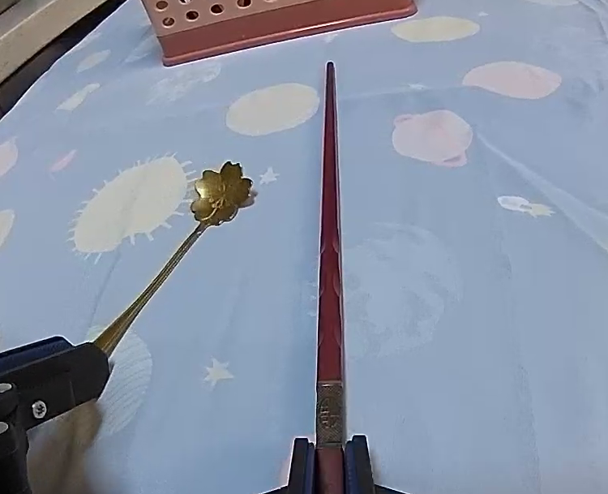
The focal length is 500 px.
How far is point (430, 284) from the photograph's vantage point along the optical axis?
0.15 metres

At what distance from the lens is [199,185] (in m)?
0.21

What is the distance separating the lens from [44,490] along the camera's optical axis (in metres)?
0.13

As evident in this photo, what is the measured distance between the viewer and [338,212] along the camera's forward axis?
18.7 centimetres

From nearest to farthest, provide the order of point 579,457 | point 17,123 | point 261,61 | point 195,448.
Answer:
point 579,457
point 195,448
point 261,61
point 17,123

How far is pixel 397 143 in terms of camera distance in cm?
21.0

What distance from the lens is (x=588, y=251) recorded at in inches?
5.83

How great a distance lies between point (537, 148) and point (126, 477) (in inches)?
7.62

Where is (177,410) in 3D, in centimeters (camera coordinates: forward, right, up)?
(14.4, -3.9, -4.8)

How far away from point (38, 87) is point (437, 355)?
45.4 cm

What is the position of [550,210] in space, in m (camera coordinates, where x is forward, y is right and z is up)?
(0.164, 0.087, 0.016)

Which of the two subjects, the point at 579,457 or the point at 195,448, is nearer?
the point at 579,457

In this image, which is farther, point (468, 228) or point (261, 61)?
point (261, 61)

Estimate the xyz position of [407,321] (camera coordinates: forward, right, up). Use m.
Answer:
(0.146, 0.031, -0.022)

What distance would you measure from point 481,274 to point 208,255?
9.9 centimetres

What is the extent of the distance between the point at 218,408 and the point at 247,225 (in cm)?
7.7

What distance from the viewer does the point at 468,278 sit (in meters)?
0.15

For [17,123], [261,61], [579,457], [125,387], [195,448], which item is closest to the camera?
[579,457]

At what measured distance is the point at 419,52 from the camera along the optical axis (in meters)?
0.27

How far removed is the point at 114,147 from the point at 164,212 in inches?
3.48

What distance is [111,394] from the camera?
154 mm

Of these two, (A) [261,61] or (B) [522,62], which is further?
(A) [261,61]

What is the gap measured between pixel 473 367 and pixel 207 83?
0.24m
